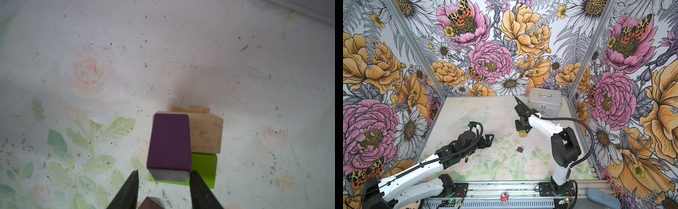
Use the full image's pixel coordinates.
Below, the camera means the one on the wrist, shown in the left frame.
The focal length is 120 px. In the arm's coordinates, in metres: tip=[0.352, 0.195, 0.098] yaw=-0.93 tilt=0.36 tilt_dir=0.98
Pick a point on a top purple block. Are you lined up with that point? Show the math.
Top purple block: pixel (170, 141)
Going straight down, the gripper lands at: (163, 177)
Offset right in the image ≈ 0.006 m
Offset up in the image ≈ 0.031 m
Image right, in the arm's axes = (cos(yaw), sin(yaw)) = (cos(-0.93), sin(-0.93)) = (0.598, -0.802)
Image up, in the arm's axes = (-sin(yaw), cos(yaw)) = (0.802, 0.598)
Move = offset right * image right + offset up * image up = 0.006 * (0.598, -0.802) + 0.031 * (0.802, 0.598) = (0.028, 0.014) m
Target = tip + move = (0.352, 0.195) + (0.028, 0.014) = (0.380, 0.209) m
Distance to move = sqrt(0.028^2 + 0.014^2) = 0.031 m
Lined up (within 0.02 m)? 0.031 >= 0.02, so no
